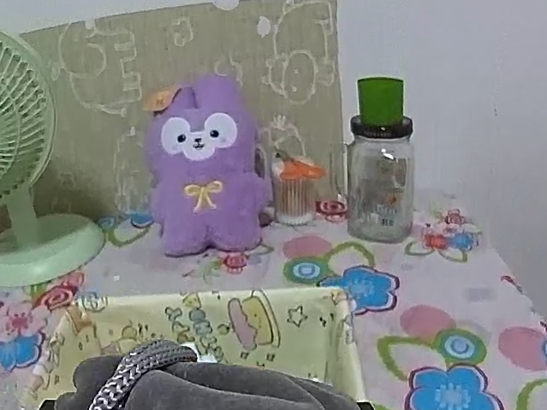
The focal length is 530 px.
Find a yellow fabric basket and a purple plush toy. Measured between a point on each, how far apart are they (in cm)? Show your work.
Yellow fabric basket: pixel (211, 321), depth ≈ 36.7 cm
Purple plush toy: pixel (205, 168), depth ≈ 59.3 cm
Difference in the image plane ≈ 15.5 cm
Depth difference = 59.3 - 36.7 = 22.6 cm
Total distance = √(difference in the image plane² + depth difference²) = √(15.5² + 22.6²) = 27.4 cm
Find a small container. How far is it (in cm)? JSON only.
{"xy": [294, 188], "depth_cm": 63.2}
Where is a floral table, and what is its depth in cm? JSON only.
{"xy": [458, 402], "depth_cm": 36.5}
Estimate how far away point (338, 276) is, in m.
0.541
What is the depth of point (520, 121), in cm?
63.3
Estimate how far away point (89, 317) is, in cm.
37.4
